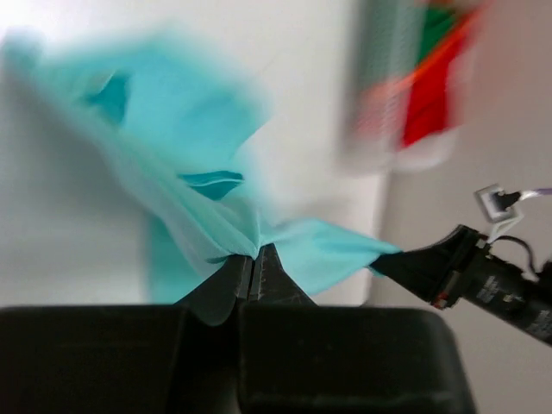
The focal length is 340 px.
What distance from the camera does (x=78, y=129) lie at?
0.313 m

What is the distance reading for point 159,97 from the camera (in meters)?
0.363

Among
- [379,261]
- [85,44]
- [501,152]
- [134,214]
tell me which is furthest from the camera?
[501,152]

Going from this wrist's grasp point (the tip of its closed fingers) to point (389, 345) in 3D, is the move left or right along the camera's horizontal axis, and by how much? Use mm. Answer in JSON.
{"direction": "right", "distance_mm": 17}

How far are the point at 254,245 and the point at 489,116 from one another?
695 mm

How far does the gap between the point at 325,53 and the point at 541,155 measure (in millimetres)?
427

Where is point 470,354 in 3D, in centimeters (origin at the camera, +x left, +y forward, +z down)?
(-42.3, 70.4, 30.4)

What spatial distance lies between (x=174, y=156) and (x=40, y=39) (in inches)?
6.25

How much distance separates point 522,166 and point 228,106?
55.3 cm

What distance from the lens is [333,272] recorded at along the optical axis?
1.064ft

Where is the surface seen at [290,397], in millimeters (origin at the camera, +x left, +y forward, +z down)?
(-2, 29, 16)

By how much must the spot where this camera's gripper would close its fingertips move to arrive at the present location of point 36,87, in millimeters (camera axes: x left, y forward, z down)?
(192, 134, -121)

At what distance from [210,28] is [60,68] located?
0.174 metres

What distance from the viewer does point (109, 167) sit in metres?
0.343

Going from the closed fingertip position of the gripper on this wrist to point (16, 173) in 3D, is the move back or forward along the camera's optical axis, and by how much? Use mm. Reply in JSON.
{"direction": "forward", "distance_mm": 138}

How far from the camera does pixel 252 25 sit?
437mm

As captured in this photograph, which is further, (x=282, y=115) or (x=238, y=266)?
(x=282, y=115)

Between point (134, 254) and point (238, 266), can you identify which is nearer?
point (238, 266)

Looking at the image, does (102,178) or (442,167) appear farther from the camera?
(442,167)

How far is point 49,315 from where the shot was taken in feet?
0.111

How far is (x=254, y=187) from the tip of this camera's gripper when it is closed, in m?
0.352

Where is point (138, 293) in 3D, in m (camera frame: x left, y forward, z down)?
(0.152, 0.392, 0.097)

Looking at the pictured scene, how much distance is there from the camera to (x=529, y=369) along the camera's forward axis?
638 millimetres

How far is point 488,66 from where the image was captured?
0.637m

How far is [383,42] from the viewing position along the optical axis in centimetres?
52.5

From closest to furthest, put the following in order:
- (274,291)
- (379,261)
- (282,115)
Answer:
(274,291), (379,261), (282,115)

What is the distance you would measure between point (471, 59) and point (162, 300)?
70.6cm
